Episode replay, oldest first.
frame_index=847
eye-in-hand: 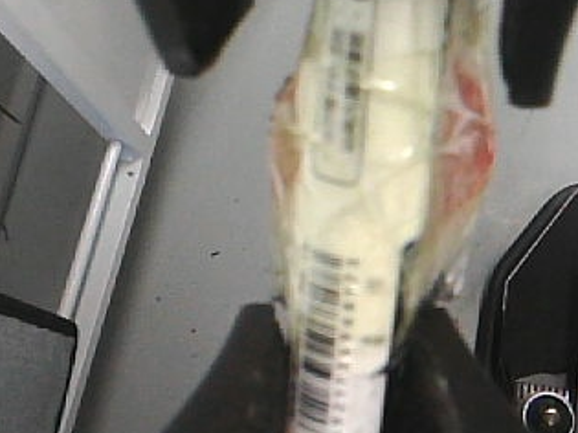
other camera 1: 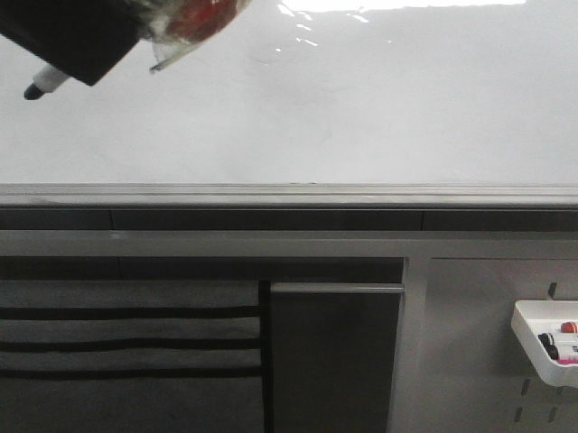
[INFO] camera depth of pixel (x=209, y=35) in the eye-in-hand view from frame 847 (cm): 10.2
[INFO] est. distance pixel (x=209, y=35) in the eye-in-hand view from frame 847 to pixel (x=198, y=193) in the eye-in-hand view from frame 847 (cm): 105.6
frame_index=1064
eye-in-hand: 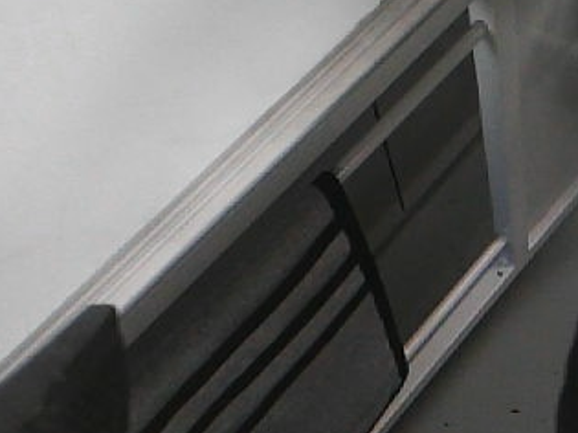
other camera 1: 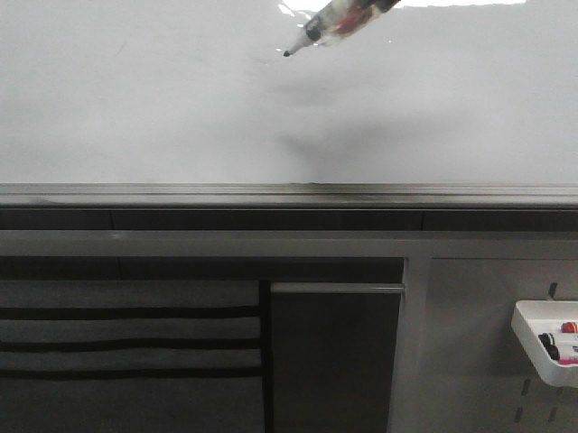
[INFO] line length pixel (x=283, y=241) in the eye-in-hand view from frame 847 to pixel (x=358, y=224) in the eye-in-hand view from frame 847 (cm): 1.2
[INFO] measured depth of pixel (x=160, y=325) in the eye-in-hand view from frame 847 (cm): 111.5
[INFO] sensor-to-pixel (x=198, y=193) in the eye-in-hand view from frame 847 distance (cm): 115.3
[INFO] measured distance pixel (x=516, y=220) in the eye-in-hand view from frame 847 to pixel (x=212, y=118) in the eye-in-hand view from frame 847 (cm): 41.0
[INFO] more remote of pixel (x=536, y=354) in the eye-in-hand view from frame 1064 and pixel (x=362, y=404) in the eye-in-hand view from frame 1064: pixel (x=536, y=354) in the eye-in-hand view from frame 1064
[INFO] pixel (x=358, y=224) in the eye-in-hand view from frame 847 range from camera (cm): 9.6
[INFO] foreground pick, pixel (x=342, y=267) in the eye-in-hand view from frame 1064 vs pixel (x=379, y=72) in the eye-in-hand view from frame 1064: pixel (x=379, y=72) in the eye-in-hand view from frame 1064
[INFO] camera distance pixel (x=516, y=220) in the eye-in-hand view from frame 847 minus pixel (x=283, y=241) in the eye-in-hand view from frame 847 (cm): 100.5
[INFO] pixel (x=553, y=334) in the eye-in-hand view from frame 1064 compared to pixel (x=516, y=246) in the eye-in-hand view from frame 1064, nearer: pixel (x=516, y=246) in the eye-in-hand view from frame 1064
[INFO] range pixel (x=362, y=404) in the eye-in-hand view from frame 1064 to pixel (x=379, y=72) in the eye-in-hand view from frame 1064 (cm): 33.1
